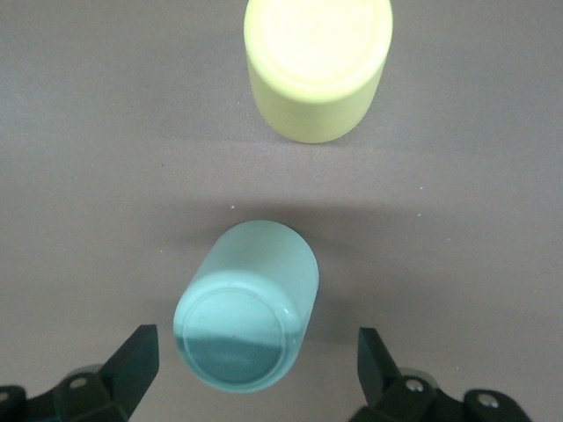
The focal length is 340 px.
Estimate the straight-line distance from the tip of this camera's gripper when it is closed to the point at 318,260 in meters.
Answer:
0.07

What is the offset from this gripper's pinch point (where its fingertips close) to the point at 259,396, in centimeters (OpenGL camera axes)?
(-0.6, -6.8, -7.1)

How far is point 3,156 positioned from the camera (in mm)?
226

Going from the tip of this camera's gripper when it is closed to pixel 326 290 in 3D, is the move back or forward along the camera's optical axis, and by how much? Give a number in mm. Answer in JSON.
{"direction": "forward", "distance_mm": 58}

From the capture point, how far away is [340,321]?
8.82 inches

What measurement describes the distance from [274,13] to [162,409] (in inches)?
10.16

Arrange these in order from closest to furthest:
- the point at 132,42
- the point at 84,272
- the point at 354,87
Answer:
the point at 354,87 < the point at 132,42 < the point at 84,272

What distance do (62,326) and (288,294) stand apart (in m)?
0.19

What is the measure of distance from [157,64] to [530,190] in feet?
0.80

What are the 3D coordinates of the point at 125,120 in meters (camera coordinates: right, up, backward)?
(-0.102, 0.060, -0.218)

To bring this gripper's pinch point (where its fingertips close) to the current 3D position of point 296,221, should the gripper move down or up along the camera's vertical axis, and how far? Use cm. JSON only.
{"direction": "up", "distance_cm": 5.4}

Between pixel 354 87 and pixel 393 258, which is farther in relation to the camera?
pixel 393 258

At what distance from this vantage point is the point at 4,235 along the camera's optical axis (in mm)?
233

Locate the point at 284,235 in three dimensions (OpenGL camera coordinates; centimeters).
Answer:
(0.0, -1.4, -20.3)

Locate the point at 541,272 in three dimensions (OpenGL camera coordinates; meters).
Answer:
(0.161, -0.038, -0.211)

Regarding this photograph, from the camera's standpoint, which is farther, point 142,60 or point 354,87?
point 142,60

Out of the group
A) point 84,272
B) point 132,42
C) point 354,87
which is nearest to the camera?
point 354,87

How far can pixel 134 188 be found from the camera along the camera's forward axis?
223mm

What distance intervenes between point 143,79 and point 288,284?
16.0 centimetres

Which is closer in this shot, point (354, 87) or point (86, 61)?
point (354, 87)

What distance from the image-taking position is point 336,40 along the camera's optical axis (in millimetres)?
125

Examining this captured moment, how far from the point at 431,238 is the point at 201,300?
14.7cm

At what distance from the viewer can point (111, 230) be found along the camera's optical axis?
228mm

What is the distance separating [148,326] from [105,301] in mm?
112

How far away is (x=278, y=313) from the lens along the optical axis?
0.459ft

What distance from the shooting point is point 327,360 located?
228 millimetres

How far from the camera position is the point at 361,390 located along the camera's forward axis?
0.750 ft
